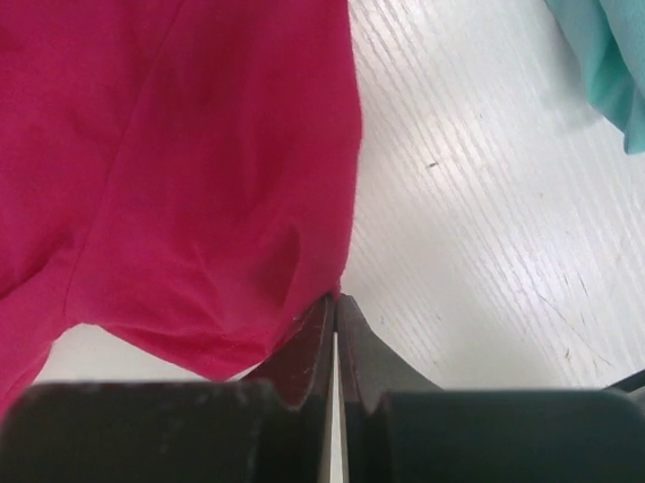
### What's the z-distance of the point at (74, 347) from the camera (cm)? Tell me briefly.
Around 22.1 centimetres.

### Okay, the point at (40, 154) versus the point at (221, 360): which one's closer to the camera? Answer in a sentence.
That's the point at (40, 154).

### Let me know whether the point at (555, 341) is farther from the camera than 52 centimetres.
no

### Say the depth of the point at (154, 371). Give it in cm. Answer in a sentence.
It's roughly 23.0 centimetres from the lens.

